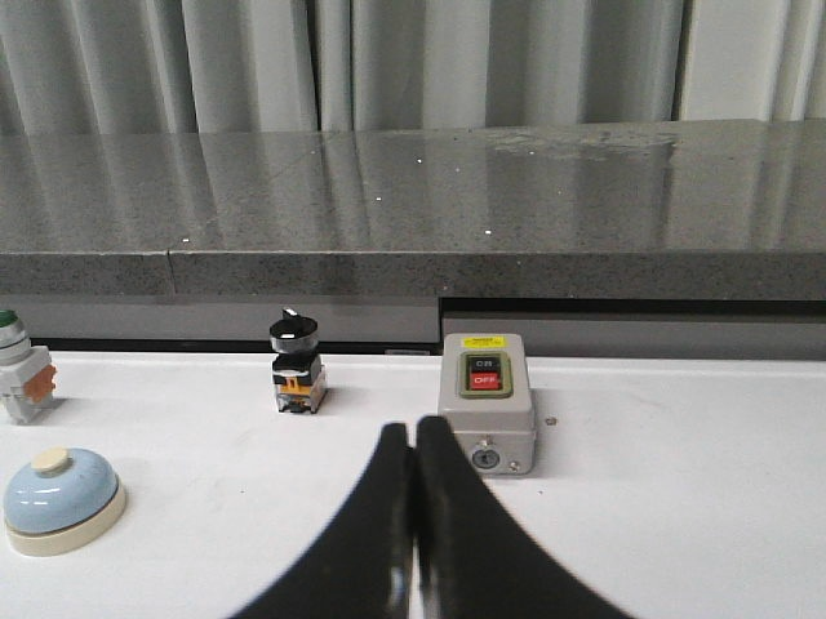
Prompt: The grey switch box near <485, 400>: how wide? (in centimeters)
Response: From the image, the width of the grey switch box near <485, 400> is estimated at 5.6 centimeters.

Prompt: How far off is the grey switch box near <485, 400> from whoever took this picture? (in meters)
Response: The grey switch box near <485, 400> appears at a camera distance of 0.388 meters.

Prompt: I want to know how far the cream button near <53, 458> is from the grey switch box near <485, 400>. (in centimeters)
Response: The estimated distance from the grey switch box near <485, 400> to the cream button near <53, 458> is 25.1 centimeters.

